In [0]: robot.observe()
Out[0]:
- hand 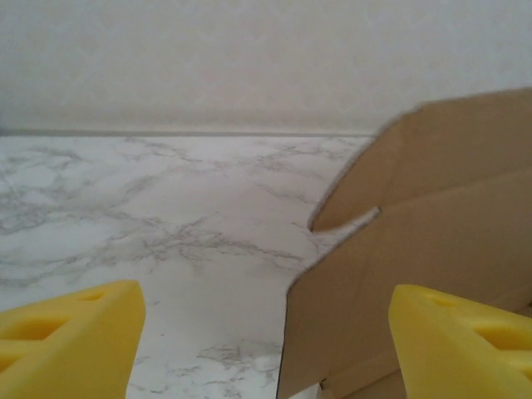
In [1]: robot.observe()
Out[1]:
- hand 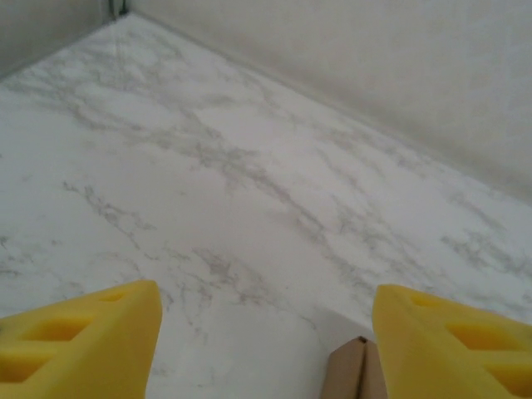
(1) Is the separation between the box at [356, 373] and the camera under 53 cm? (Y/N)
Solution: Y
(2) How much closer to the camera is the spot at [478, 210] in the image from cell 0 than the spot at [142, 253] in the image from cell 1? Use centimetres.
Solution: 10.9 cm
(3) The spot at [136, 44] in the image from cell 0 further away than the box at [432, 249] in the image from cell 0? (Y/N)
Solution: Y
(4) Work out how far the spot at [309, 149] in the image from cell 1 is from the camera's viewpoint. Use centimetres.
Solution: 44.7 cm
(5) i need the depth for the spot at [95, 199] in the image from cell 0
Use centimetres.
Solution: 40.0 cm
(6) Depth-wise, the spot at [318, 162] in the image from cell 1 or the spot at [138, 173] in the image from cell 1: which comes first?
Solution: The spot at [138, 173] in the image from cell 1
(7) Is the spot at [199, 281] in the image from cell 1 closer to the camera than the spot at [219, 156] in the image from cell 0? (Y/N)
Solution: Y
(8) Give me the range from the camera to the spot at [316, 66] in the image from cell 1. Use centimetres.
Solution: 52.3 cm
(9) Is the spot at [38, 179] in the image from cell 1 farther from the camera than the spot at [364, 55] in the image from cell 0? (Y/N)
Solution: N
